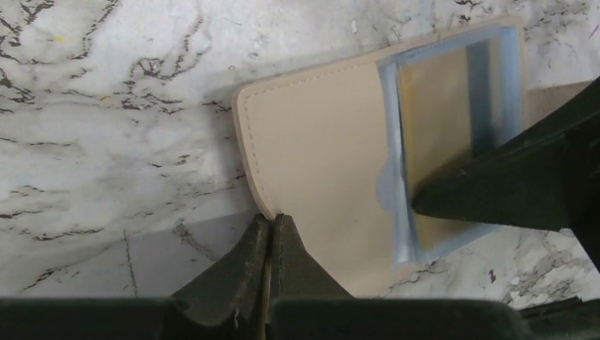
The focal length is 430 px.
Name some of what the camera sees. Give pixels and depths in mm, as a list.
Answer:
- holder (316, 155): 155 mm

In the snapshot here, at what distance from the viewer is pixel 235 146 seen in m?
0.144

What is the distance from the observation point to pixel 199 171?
5.45 inches

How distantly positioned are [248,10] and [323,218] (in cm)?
7.8

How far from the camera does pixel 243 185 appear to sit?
0.486 feet

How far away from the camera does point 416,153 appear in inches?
7.25

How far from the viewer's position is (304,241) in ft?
0.527

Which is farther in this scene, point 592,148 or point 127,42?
point 592,148

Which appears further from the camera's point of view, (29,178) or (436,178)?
(436,178)

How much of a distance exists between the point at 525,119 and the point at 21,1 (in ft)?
0.751

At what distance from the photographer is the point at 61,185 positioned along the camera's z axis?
117mm

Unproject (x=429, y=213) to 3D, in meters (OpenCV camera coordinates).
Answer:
(0.056, 0.019, 0.187)

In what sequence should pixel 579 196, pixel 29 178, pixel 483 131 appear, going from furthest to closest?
1. pixel 483 131
2. pixel 579 196
3. pixel 29 178

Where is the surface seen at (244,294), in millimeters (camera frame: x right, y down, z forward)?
(-10, 24, 81)

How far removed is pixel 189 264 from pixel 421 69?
11.9 cm

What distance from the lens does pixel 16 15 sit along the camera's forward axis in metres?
0.105

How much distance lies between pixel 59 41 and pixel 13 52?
11 millimetres

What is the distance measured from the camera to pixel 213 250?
14.6cm
